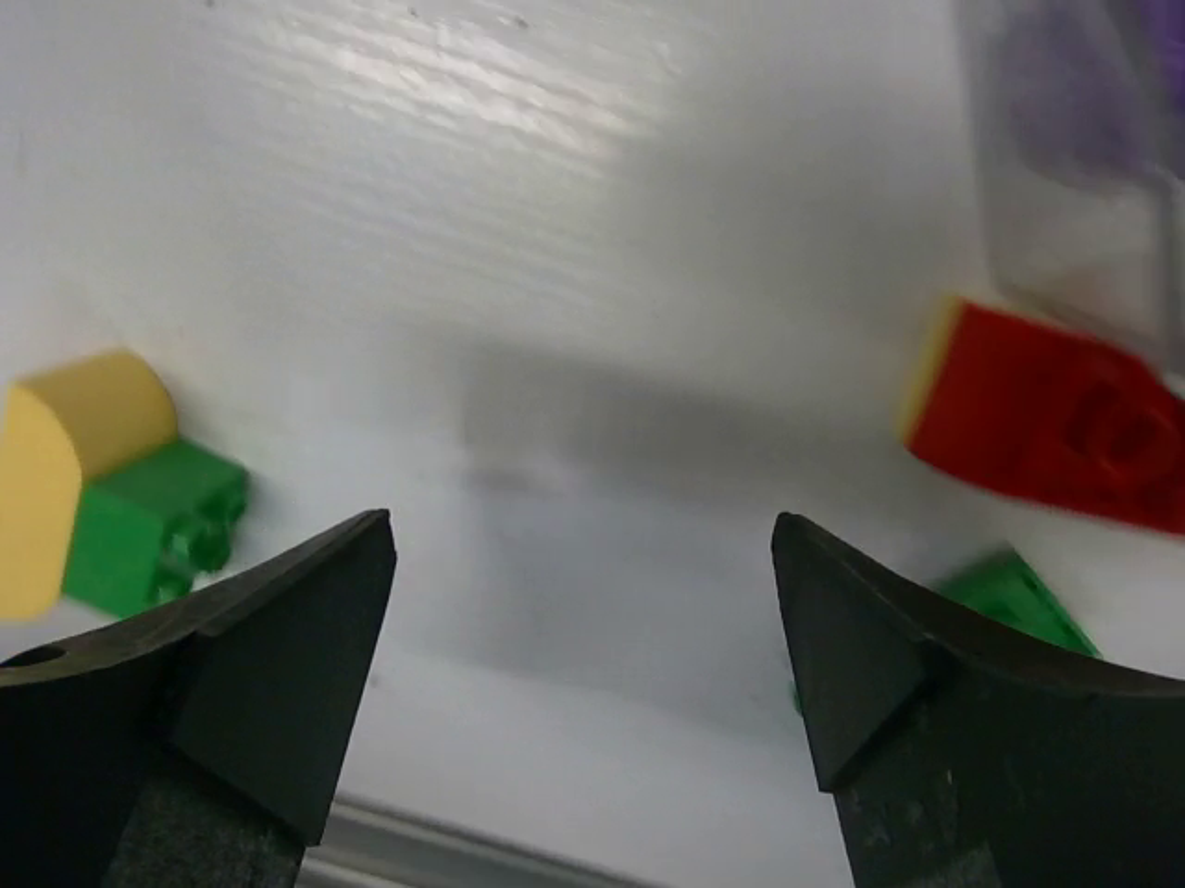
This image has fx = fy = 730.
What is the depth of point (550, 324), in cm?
15.9
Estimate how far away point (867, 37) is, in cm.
13.5
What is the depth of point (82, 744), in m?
0.064
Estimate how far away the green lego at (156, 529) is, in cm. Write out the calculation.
Real size ≈ 3.3 cm
Edges: (80, 504), (227, 554)
Apparent size = sqrt((227 - 80)^2 + (554 - 504)^2) = 155 px
Depth = focal length * real size / apparent size = 730 * 3.3 / 155 = 15.5 cm
